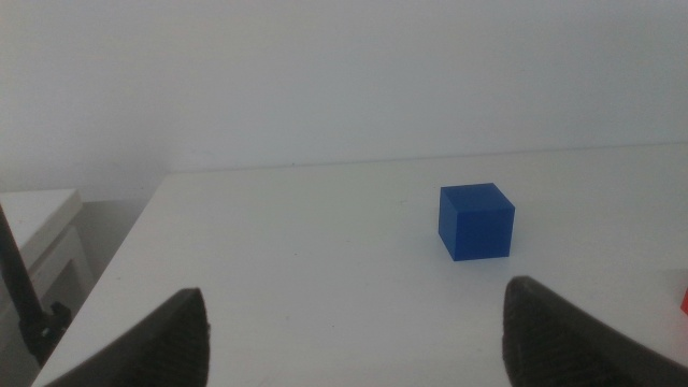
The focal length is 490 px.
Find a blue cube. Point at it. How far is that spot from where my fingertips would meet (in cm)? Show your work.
Where the fingertips would meet: at (359, 320), depth ≈ 11.9 cm
Blue cube: at (476, 209), depth ≈ 42.3 cm
Ahead = object depth − fingertip depth = 42.3 − 11.9 = 30.4 cm
Right of the fingertips ≈ 11.2 cm
Down from the fingertips ≈ -1.8 cm
Total distance = √(ahead² + right² + down²) = √(30.4² + 11.2² + (-1.8)²) = 32.4 cm
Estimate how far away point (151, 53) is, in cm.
56.2
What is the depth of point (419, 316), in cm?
37.8
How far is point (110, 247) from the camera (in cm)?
66.8
